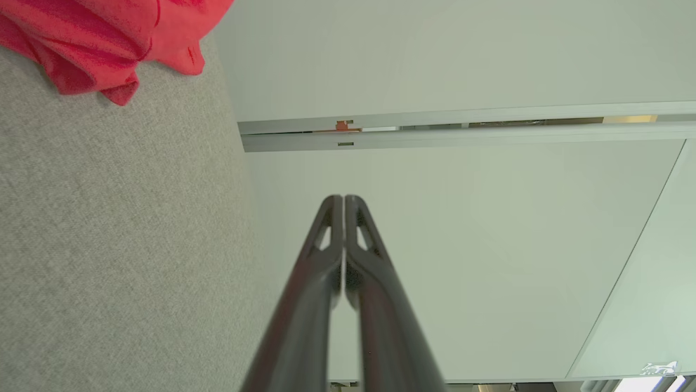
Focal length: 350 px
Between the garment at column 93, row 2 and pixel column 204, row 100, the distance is 19.8 cm.
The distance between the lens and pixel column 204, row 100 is 31.2 cm.
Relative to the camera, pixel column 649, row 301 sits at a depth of 101.3 cm.
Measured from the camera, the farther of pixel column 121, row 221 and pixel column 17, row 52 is pixel column 121, row 221.
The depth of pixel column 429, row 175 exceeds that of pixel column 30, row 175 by 65.4 cm.
